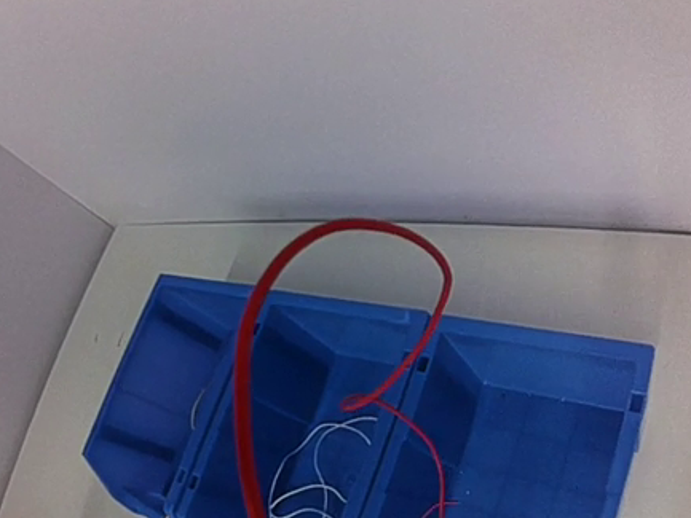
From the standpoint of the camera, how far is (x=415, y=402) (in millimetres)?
344

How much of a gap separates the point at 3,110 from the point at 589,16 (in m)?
0.673

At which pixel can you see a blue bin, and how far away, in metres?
(141, 432), 0.519 metres

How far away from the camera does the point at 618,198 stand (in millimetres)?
421

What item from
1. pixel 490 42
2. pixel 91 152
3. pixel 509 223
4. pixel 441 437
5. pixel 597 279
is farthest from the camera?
pixel 91 152

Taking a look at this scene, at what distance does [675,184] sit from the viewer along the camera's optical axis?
376 millimetres

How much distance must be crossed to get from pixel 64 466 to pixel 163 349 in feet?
0.932

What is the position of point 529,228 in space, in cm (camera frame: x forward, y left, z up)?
(49.7, -17.2, 3.0)

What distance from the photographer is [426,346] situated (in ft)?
1.171

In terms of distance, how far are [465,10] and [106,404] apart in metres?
0.463

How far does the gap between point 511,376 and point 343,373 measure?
6.70 inches

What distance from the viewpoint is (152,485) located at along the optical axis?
52.7 cm

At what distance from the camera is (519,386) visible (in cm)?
41.0

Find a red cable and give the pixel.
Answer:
[248,402]

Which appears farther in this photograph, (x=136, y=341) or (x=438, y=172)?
(x=136, y=341)

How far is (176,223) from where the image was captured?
0.778 metres

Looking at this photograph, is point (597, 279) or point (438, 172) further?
point (438, 172)

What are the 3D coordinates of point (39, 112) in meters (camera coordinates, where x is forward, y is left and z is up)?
(0.586, 0.371, 0.187)

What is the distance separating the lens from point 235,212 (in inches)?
26.97
